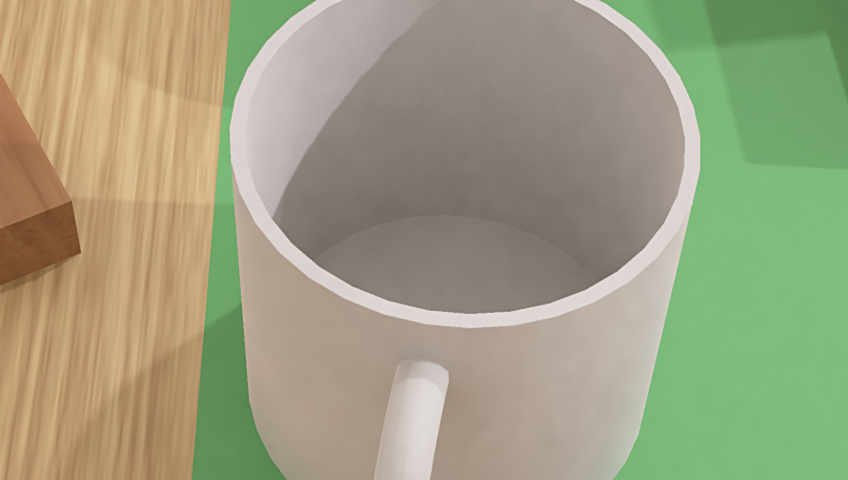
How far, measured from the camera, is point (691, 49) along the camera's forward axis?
508mm

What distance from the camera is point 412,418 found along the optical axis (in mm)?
349

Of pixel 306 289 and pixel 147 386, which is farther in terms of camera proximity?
pixel 147 386

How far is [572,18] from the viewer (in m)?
0.403

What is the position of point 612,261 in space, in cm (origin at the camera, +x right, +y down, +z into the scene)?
(4.3, 0.5, 44.6)

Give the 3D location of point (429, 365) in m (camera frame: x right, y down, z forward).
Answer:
(0.001, 0.023, 0.358)

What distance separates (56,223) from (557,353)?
143 millimetres

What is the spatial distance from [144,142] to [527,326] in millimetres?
164

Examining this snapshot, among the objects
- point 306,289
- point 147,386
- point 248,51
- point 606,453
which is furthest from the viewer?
point 248,51

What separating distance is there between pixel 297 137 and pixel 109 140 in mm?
84

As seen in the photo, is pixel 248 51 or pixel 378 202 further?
pixel 248 51

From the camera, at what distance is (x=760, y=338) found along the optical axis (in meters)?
0.454

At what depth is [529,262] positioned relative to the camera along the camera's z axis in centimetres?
46.0

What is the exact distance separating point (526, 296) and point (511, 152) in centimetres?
3.5

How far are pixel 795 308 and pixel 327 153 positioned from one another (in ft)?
0.387

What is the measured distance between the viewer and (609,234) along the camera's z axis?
0.441 meters

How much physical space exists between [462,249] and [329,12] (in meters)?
0.086

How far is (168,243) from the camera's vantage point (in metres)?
0.466

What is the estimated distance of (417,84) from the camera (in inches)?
16.87

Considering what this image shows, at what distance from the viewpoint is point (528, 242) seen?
1.522ft

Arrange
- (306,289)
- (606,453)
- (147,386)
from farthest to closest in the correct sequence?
1. (147,386)
2. (606,453)
3. (306,289)

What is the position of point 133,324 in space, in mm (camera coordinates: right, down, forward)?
(-67, 20, 451)
